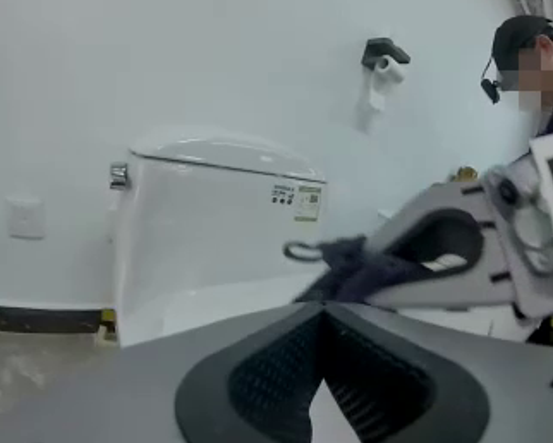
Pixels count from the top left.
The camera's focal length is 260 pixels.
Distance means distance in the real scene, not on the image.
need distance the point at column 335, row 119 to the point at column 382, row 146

approx 289 mm

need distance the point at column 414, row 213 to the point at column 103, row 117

approx 668 mm

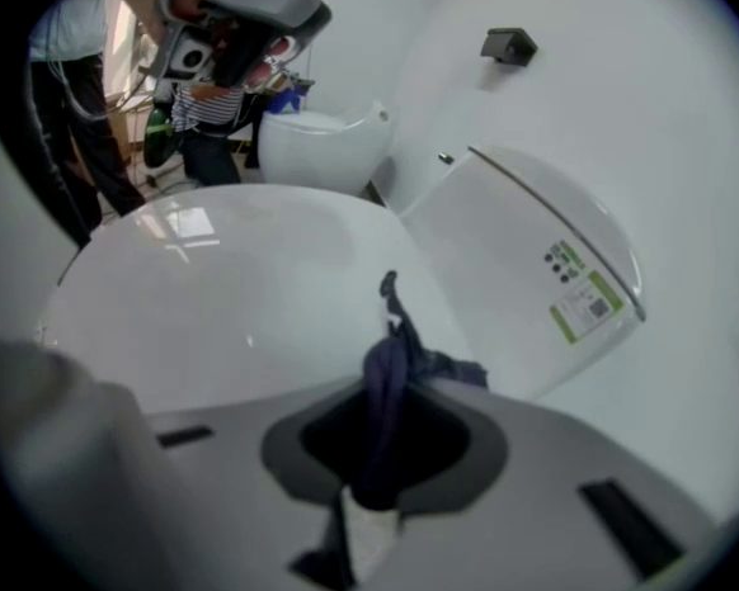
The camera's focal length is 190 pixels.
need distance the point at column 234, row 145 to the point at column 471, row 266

approx 1832 mm

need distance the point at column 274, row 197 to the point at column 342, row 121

approx 1005 mm

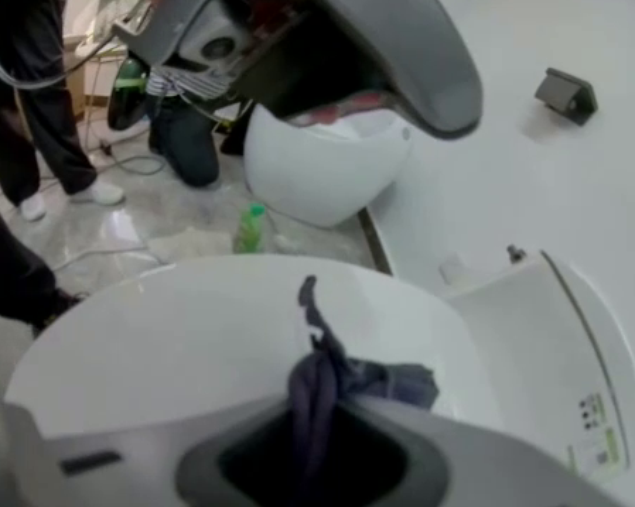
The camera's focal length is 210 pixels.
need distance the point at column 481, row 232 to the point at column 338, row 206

approx 585 mm

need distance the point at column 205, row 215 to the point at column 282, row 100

approx 804 mm

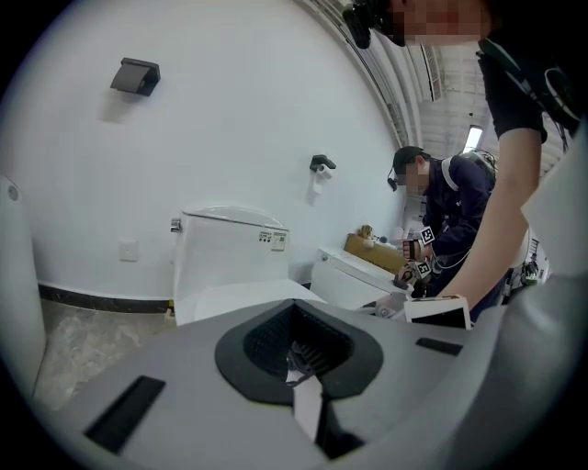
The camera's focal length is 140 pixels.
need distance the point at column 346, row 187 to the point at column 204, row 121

approx 1195 mm

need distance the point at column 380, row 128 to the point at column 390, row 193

approx 1090 mm

